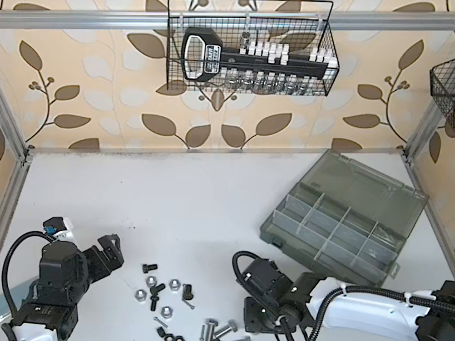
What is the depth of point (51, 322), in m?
0.606
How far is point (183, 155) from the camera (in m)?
1.225
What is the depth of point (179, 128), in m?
1.204
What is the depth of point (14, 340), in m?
0.563
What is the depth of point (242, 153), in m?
1.241
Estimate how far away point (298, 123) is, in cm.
118.7
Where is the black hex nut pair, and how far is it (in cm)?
(169, 339), 87.9 cm
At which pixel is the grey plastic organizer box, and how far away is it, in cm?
(346, 218), 105.9 cm
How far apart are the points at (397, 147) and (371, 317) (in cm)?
87.6
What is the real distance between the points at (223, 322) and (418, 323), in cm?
47.5
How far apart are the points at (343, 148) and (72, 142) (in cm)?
82.8
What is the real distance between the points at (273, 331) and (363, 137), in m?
0.708
